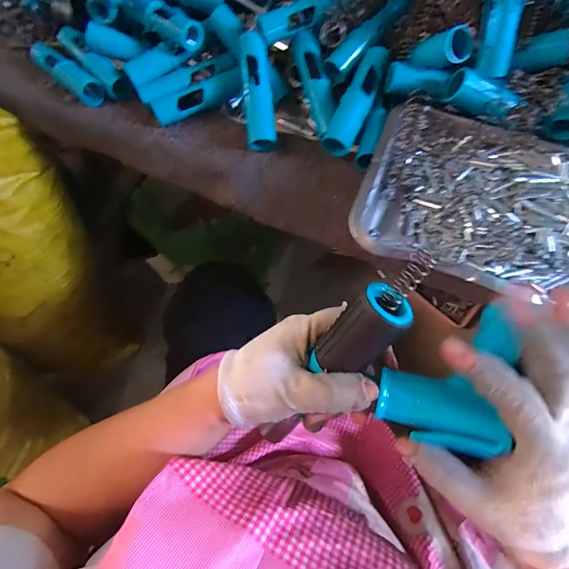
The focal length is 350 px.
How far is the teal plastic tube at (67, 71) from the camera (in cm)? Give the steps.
Edge pixels: (32, 44), (103, 103)
Real span ≈ 11.6 cm
Span in the image = √((103 − 32)² + (103 − 44)²) = 92 px
Depth = focal length × real span / span in the image = 350 × 11.6 / 92 = 44.1 cm
